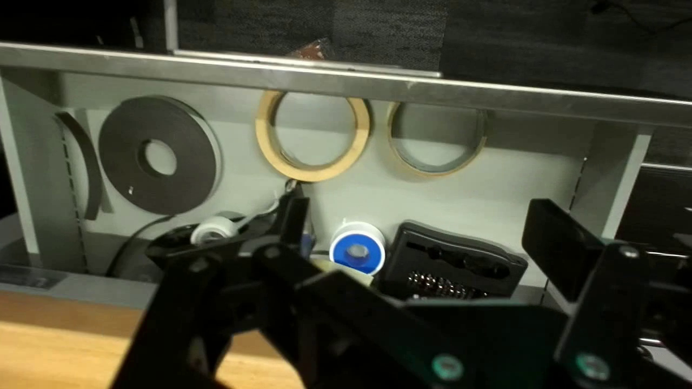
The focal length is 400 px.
> In image coordinates where x increases rightward, what sign, positive or negative, does the horizontal displacement from the blue-white tape roll near column 357, row 249 to the dark tape roll near column 150, row 118 have?
A. negative
B. positive
A.
> To tow the dark tape roll near column 150, row 118 farther from the blue-white tape roll near column 357, row 249, which way should the robot drag it, left or right?
A. right
B. left
B.
